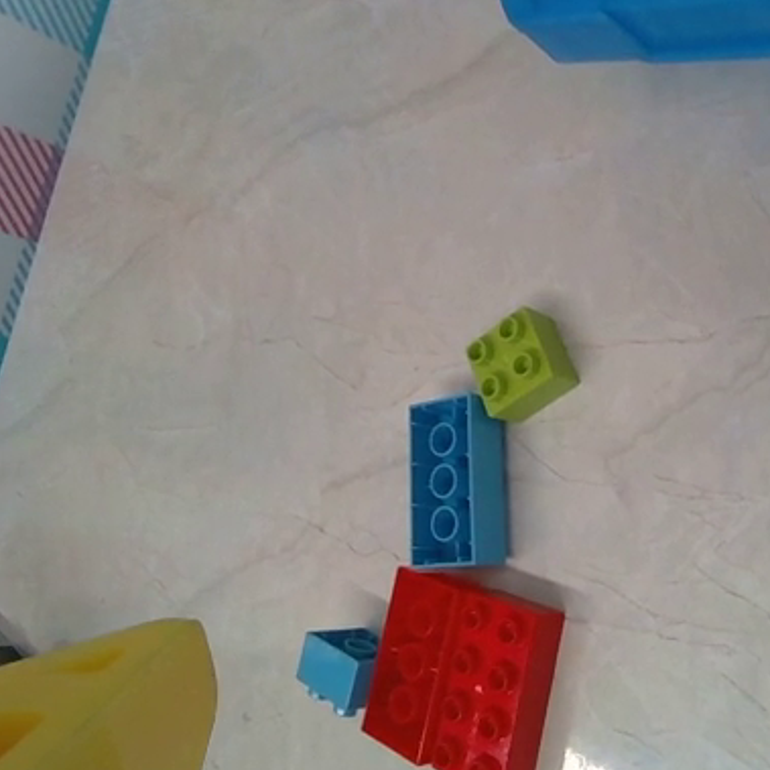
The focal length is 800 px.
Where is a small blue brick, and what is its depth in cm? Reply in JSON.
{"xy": [334, 669], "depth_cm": 30.3}
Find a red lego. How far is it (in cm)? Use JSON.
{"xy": [480, 728], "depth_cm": 27.1}
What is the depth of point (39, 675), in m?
0.075
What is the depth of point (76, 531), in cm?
51.0
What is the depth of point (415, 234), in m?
0.373
